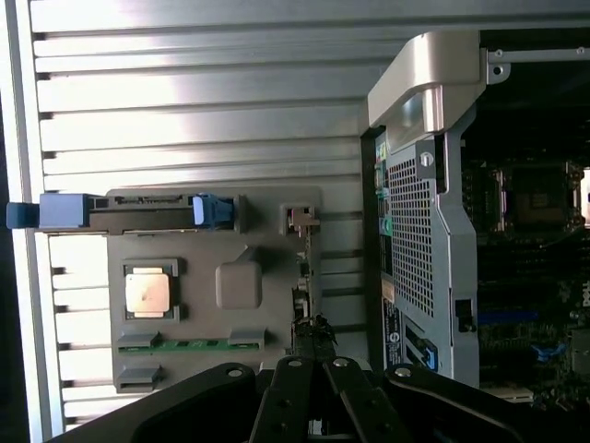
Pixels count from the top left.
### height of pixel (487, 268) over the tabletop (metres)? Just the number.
0.020

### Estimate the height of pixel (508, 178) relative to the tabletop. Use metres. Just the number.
0.018

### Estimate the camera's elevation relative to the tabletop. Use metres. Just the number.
0.379

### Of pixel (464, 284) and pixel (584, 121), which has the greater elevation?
pixel (464, 284)

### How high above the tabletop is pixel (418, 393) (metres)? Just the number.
0.286

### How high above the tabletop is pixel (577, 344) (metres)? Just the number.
0.017

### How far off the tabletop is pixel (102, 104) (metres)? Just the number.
0.000

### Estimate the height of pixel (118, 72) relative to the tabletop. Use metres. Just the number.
0.000

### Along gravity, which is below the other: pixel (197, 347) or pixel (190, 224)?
pixel (197, 347)

